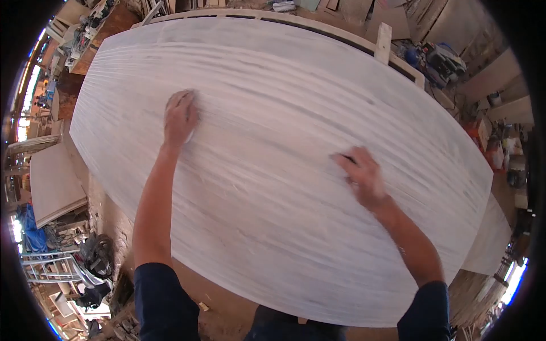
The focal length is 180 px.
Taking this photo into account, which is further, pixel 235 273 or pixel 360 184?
pixel 235 273

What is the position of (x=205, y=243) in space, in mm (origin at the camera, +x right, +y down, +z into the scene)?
(-175, 187, 398)

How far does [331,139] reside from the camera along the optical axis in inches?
13.50

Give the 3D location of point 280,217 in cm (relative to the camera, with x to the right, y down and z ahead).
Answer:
(1.5, 10.0, 36.8)

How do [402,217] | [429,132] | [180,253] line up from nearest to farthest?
[402,217] < [429,132] < [180,253]

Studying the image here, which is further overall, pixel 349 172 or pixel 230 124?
pixel 230 124

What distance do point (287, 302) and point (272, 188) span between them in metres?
0.33

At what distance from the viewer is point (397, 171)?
0.32m

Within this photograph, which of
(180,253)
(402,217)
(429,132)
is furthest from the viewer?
(180,253)

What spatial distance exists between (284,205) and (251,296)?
29.5 centimetres

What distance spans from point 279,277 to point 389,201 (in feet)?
1.02

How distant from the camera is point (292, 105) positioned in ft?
1.15

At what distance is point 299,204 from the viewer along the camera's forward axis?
1.185 ft

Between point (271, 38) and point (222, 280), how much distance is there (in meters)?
0.65

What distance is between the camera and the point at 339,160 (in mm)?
315

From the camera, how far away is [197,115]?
374mm

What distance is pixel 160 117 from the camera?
0.41 m

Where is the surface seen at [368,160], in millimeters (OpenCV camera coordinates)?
(167, -19, 276)

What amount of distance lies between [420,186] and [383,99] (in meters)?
0.23

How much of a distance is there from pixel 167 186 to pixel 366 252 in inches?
18.36

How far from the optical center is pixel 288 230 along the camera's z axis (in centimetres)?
36.7

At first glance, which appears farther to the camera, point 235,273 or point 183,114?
point 235,273

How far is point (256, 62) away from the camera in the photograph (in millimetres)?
355
